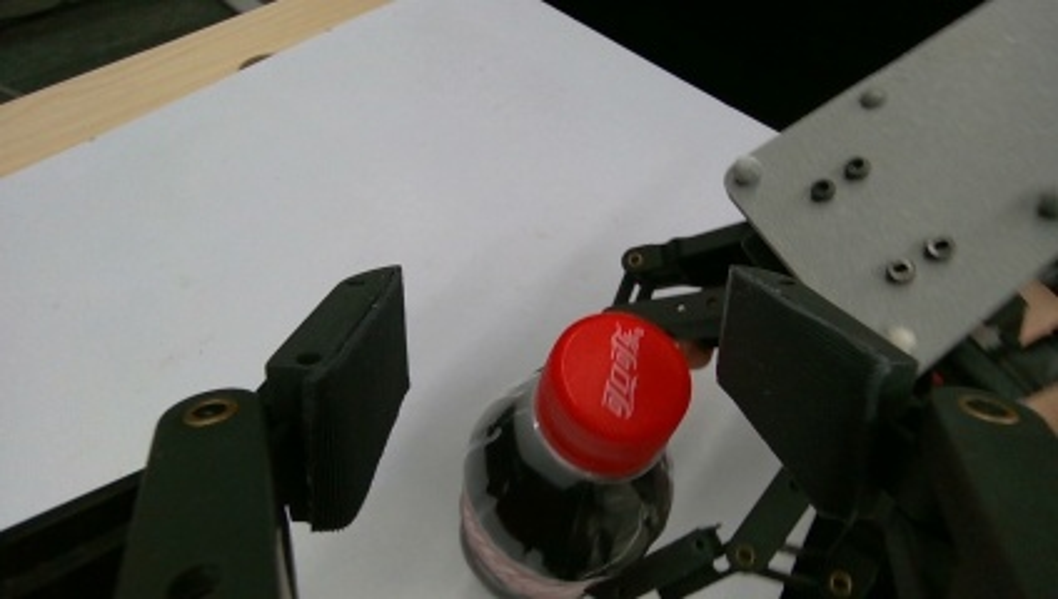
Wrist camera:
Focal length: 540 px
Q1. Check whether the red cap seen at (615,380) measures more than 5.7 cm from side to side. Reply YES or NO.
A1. NO

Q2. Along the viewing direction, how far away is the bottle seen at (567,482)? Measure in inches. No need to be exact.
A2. 5 in, roughly.

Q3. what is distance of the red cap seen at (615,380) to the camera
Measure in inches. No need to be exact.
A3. 5 in.

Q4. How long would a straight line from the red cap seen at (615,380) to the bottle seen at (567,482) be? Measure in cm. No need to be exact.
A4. About 3 cm, straight-line.

